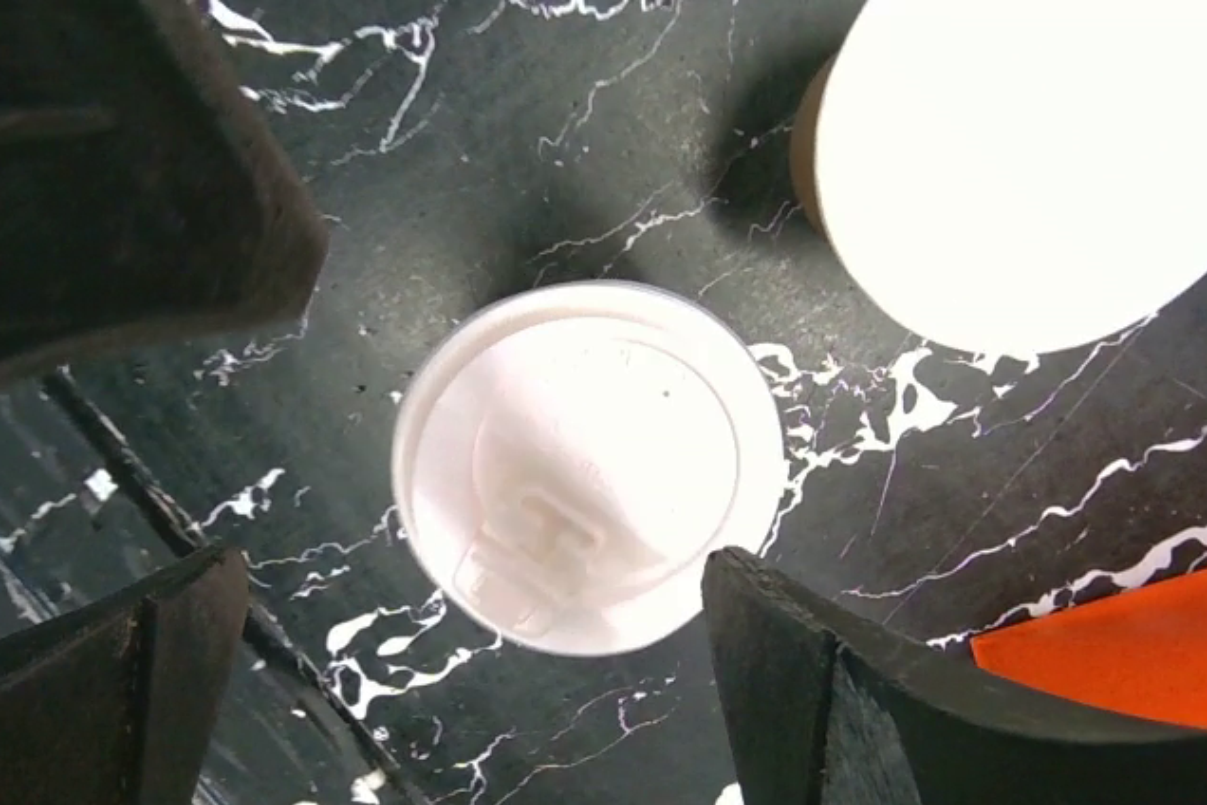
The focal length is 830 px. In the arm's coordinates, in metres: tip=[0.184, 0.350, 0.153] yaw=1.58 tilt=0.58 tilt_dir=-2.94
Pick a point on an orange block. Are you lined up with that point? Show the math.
Orange block: pixel (1188, 654)
Going straight down, the gripper lands at: (494, 497)
Offset right in the image ≈ 0.203 m
Offset up in the image ≈ -0.068 m
Image right, in the arm's axes = (cos(yaw), sin(yaw)) = (cos(1.58), sin(1.58)) = (-0.009, 1.000)
Image up, in the arm's axes = (-sin(yaw), cos(yaw)) = (-1.000, -0.009)
Move = offset right × image right + offset up × image up = 0.203 × (-0.009, 1.000) + (-0.068) × (-1.000, -0.009) = (0.066, 0.204) m
Goal = tip + move = (0.184, 0.350) + (0.066, 0.204) = (0.250, 0.554) m
Distance to move = √(0.066² + 0.204²) = 0.214 m
Lined up (within 0.02 m)? 0.214 ≥ 0.02, so no
